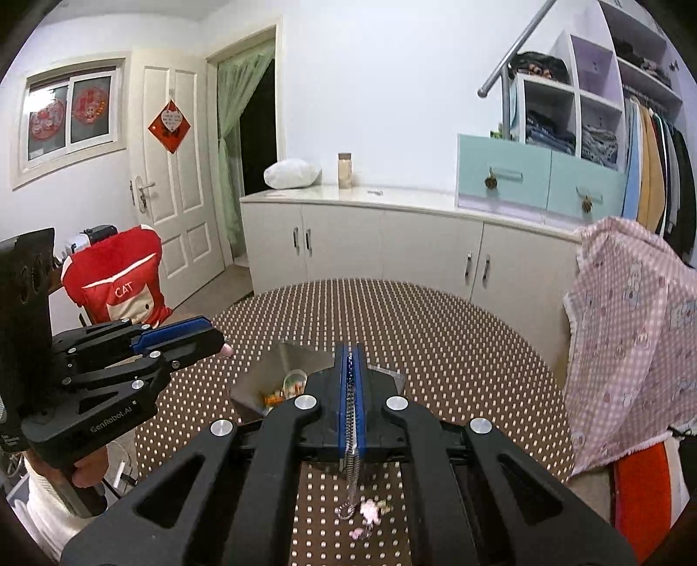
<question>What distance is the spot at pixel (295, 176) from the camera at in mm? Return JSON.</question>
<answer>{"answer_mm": 1380}</answer>
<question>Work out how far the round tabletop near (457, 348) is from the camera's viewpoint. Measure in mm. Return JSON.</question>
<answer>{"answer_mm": 355}</answer>
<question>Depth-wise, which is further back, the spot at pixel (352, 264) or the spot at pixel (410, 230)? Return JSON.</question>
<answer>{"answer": "spot at pixel (352, 264)"}</answer>
